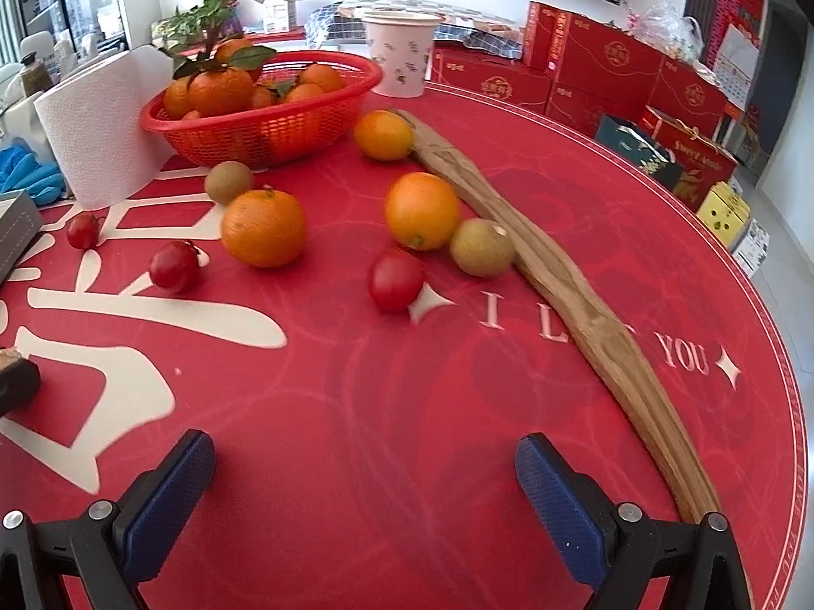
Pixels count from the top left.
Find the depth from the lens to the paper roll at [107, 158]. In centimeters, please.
The paper roll at [107, 158] sits about 17.3cm away.
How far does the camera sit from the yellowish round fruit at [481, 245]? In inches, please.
Estimated at 5.4in.
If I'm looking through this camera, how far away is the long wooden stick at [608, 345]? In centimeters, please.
About 12.5cm from the camera.
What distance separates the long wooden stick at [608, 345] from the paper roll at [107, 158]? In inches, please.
My estimate is 11.7in.
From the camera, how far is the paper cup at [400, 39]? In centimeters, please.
Its depth is about 23.4cm.
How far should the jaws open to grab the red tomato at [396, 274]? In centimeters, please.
Best guess: 2.0cm.
